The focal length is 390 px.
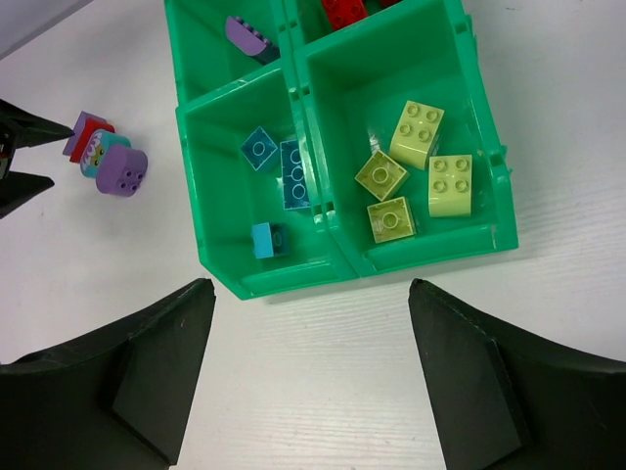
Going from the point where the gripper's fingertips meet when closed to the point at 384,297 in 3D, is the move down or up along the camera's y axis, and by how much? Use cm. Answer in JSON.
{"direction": "down", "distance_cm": 3.4}

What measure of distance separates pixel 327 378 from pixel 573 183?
25.6 centimetres

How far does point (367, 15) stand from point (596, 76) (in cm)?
18.1

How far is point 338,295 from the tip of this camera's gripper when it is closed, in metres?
0.208

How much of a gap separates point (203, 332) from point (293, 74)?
21.8cm

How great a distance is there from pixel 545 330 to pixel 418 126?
0.593 ft

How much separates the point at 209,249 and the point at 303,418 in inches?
7.15

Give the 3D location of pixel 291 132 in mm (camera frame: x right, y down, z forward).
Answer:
(-17, -98, 376)

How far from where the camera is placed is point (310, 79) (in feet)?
0.931

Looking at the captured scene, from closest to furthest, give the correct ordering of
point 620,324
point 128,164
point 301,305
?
point 620,324 → point 301,305 → point 128,164

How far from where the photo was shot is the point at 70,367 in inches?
2.62

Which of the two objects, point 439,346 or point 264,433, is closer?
point 439,346

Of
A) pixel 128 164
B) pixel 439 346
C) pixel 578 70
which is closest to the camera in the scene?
pixel 439 346

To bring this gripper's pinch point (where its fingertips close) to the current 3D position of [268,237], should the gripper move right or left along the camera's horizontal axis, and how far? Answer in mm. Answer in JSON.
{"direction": "left", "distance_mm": 37}

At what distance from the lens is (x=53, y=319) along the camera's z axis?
0.532 meters

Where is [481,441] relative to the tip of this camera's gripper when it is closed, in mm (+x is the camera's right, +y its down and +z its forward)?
(38, 25, -65)

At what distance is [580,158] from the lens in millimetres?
278

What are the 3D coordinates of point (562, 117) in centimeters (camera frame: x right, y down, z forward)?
(18.9, -8.6, 28.5)

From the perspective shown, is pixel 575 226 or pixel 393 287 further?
pixel 393 287

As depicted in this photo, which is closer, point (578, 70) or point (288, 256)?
point (578, 70)

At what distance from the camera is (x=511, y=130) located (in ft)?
0.983

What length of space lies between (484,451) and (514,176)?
262 millimetres

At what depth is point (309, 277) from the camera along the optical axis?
1.067 feet

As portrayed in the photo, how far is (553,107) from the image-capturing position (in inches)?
11.34

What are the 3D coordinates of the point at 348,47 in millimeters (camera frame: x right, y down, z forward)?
(29, -137, 282)

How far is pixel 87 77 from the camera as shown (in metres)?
0.534

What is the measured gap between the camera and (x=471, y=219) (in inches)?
11.81
